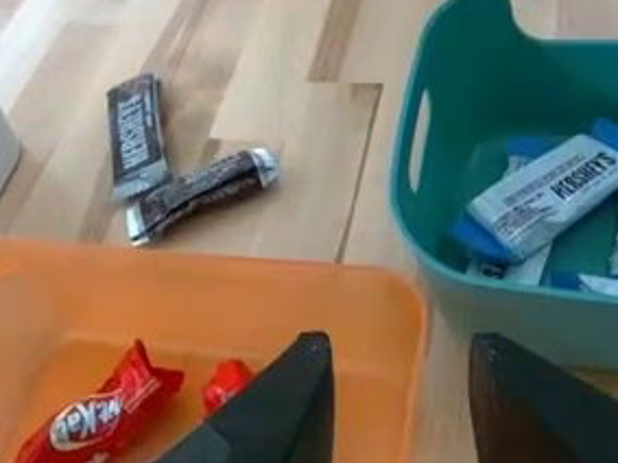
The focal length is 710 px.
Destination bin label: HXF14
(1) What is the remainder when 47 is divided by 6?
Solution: The remainder when 47 is divided by 6 is 5.
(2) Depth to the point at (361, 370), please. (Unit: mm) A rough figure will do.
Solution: 274 mm
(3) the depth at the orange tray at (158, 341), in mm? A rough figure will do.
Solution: 285 mm
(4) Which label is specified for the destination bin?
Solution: The specified destination bin label is HXF14.
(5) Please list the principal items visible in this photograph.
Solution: The photograph shows two plastic bins, several wrapped chocolate bars, sweets in red wrappers, a wooden surface and the dark fingers of a gripper.
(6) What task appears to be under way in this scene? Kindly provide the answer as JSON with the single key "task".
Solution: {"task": "sorting wrapped candies into bins"}
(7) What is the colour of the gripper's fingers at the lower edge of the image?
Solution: The gripper's fingers are black.
